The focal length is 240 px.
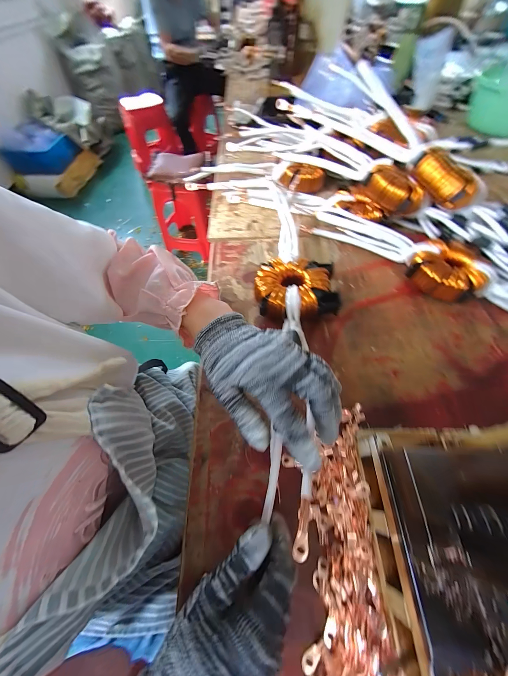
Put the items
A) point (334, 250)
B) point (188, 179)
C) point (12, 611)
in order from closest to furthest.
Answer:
1. point (12, 611)
2. point (334, 250)
3. point (188, 179)

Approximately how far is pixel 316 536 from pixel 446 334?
35.2 centimetres

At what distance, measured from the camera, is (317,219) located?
0.507 metres

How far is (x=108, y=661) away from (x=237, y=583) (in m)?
0.141

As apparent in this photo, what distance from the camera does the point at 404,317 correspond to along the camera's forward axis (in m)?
0.396

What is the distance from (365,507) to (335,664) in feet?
0.397

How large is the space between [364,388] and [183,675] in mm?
309

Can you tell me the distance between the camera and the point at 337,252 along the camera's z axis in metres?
0.486

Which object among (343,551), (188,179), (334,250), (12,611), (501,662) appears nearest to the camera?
(12,611)

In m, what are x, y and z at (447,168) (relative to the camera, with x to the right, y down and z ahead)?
(0.309, -0.271, 0.376)

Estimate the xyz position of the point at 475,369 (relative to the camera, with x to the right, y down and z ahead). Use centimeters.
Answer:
(32.6, 4.7, 34.7)

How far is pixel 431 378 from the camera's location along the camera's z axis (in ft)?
1.118

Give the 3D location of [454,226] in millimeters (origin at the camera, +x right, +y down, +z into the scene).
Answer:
(361, -201, 425)

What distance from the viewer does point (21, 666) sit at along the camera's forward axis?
0.133 metres

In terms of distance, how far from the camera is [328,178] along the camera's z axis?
24.48 inches

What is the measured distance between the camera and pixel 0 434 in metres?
0.126

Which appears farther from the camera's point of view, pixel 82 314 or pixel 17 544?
pixel 82 314

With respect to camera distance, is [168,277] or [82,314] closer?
[82,314]

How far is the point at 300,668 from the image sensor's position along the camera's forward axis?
0.203 m

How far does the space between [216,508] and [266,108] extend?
3.905 ft

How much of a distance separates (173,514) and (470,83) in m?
1.611

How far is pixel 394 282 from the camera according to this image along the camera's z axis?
1.430 feet
